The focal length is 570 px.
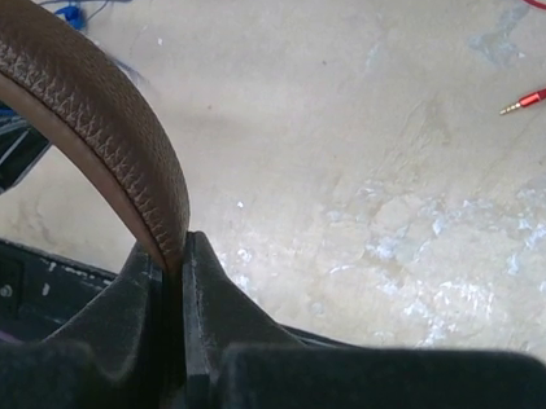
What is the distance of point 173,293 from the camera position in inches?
3.90

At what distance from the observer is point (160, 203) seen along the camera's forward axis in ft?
0.367

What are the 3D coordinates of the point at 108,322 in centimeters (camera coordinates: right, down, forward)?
(-2.5, 1.8, 8.3)

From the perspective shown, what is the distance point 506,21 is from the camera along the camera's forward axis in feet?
1.356

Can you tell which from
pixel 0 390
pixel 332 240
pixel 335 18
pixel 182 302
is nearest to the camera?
pixel 0 390

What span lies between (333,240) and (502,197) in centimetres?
12.6

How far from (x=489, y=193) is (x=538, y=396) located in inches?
16.61

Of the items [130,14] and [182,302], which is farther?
[130,14]

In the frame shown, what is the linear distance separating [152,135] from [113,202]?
16 millimetres

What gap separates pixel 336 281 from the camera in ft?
1.583

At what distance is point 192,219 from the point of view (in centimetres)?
51.8

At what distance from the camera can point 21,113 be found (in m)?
0.099

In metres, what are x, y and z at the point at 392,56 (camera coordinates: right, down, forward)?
(0.088, -0.112, 0.441)

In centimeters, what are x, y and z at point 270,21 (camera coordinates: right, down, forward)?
(-0.3, -15.2, 46.6)

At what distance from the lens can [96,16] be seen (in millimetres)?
519

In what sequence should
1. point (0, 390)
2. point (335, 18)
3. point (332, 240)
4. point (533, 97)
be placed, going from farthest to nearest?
point (332, 240)
point (335, 18)
point (533, 97)
point (0, 390)

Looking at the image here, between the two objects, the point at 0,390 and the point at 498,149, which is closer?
the point at 0,390

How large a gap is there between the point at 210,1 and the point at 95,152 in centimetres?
41.2

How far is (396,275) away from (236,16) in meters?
0.249

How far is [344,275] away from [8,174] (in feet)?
0.903

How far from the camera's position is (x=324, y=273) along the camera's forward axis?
1.588ft

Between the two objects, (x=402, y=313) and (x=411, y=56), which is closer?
(x=411, y=56)

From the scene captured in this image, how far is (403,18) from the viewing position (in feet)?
1.423
